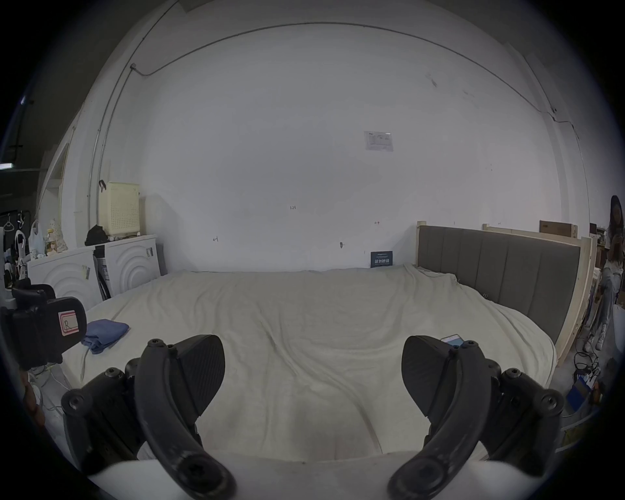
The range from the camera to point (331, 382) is 0.4 meters.
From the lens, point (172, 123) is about 1.2 meters away.
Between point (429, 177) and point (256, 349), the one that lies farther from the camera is point (429, 177).
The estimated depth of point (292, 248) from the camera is 1.3 meters.
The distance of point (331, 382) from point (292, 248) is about 1.1 meters.
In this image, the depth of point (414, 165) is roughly 1.2 meters.
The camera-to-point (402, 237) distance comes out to 1.3 meters.
